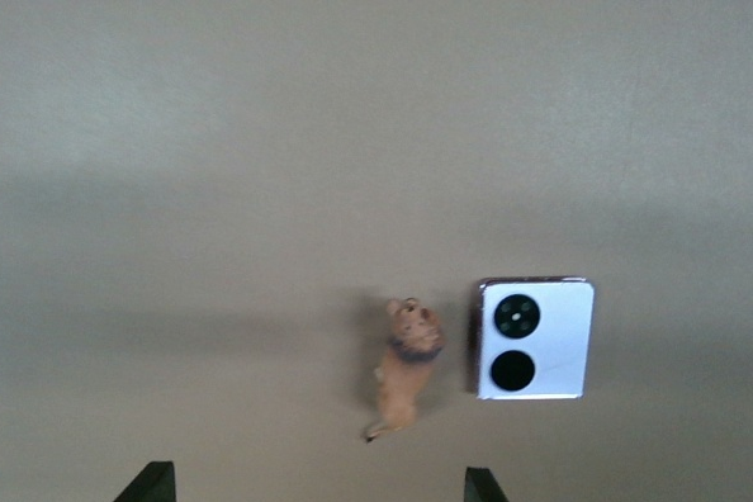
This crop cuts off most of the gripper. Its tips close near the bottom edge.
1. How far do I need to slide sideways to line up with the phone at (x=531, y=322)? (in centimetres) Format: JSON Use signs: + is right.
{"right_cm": 13.0}
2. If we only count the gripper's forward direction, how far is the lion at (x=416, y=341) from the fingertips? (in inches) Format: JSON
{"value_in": 4.6}
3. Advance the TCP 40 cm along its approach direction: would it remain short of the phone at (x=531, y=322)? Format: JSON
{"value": false}
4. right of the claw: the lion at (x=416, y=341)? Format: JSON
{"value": true}
